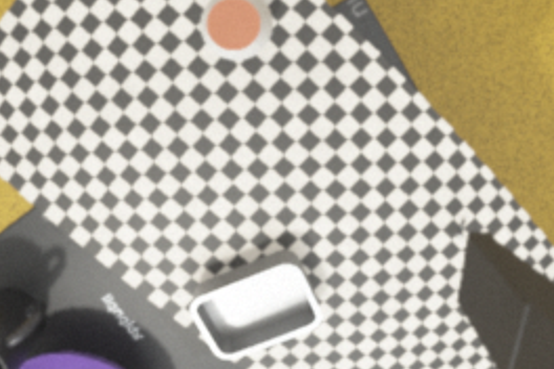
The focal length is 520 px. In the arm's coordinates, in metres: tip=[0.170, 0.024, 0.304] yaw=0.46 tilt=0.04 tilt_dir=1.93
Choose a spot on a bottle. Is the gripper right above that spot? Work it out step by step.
Bottle: pixel (236, 24)
Going straight down, the gripper lands at: (246, 84)
Error right in the picture: about -0.002 m
Error up in the picture: about 0.050 m
Picture right, in the arm's axes = (cos(yaw), sin(yaw)) = (cos(0.46), sin(0.46)) = (0.896, 0.444)
Picture up, in the arm's axes = (-sin(yaw), cos(yaw)) = (-0.444, 0.896)
Move = error right * picture right + error up * picture up = -0.002 * (0.896, 0.444) + 0.050 * (-0.444, 0.896) = (-0.024, 0.044) m
Goal = tip + move = (0.170, 0.024) + (-0.024, 0.044) = (0.146, 0.068) m
Length of the move = sqrt((-0.024)^2 + 0.044^2) = 0.050 m
Lined up (within 0.02 m)? 0.050 >= 0.02, so no
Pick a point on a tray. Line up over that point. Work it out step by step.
Tray: pixel (257, 305)
Going straight down, the gripper lands at: (246, 84)
Error right in the picture: about 0.005 m
Error up in the picture: about -0.207 m
Picture right, in the arm's axes = (cos(yaw), sin(yaw)) = (cos(0.46), sin(0.46)) = (0.896, 0.444)
Picture up, in the arm's axes = (-sin(yaw), cos(yaw)) = (-0.444, 0.896)
Move = error right * picture right + error up * picture up = 0.005 * (0.896, 0.444) + (-0.207) * (-0.444, 0.896) = (0.096, -0.183) m
Goal = tip + move = (0.170, 0.024) + (0.096, -0.183) = (0.266, -0.159) m
Length of the move = sqrt(0.096^2 + (-0.183)^2) = 0.207 m
Lined up already (within 0.02 m)? 0.207 >= 0.02, so no
